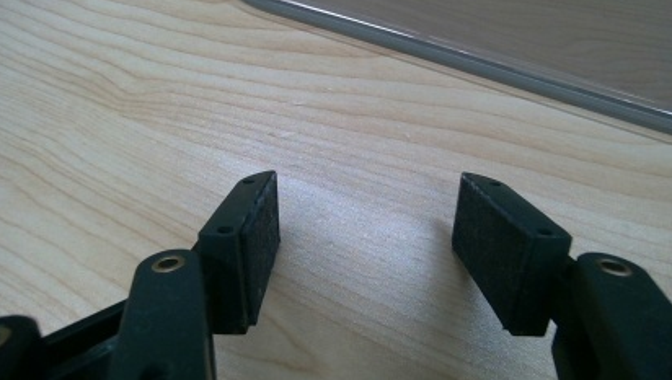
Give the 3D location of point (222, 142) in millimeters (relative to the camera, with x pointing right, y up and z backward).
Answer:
(-40, 17, -125)

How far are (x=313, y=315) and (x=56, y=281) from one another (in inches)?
2.94

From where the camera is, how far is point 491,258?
73mm

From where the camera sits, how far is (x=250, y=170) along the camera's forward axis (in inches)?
4.70

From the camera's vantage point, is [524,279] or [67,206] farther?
[67,206]

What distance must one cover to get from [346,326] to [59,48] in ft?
0.538

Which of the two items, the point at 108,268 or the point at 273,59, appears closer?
the point at 108,268

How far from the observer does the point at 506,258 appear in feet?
0.222

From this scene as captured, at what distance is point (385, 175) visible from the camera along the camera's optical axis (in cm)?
11.8

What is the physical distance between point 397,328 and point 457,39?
0.120 meters

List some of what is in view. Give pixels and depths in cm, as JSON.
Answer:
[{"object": "brown flat tray", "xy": [565, 23], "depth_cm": 15.4}]

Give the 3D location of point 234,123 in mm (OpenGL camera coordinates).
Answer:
(-37, 24, -129)

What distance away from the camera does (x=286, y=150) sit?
4.86 inches

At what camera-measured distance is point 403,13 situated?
15.7 centimetres

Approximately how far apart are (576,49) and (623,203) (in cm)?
7.2

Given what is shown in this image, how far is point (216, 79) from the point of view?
5.52 inches

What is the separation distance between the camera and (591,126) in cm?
12.8
